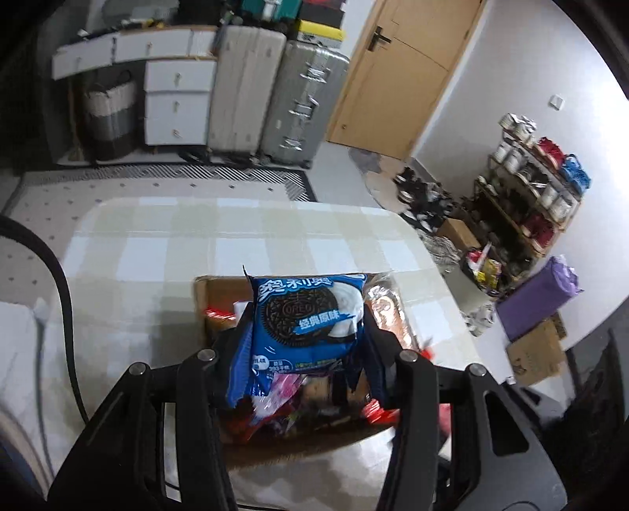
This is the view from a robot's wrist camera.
Prompt: What's the range from the camera to the wooden door @ (404,75)?
(A) 95 cm
(B) 56 cm
(C) 276 cm
(D) 162 cm
Response: (D) 162 cm

Prompt: What's the range from the camera to the cardboard box @ (212,298)?
(A) 22 cm
(B) 33 cm
Response: (A) 22 cm

Prompt: What's the range from the camera to the blue Oreo packet @ (305,322)?
(A) 9 cm
(B) 17 cm
Response: (A) 9 cm

Prompt: What's the range from the camera to the point at (237,281)?
(A) 15 cm
(B) 22 cm
Response: (B) 22 cm

Prompt: What's the range from the camera to the point at (302,66)?
(A) 60 cm
(B) 161 cm
(C) 98 cm
Response: (C) 98 cm

Prompt: What's the range from the camera to the point at (304,361)?
(A) 4 cm
(B) 2 cm
(C) 19 cm
(D) 9 cm
Response: (D) 9 cm

Prompt: How much larger is the depth of the point at (401,147) than that of the table @ (157,252)?
(A) 199 cm
(B) 325 cm
Response: (A) 199 cm

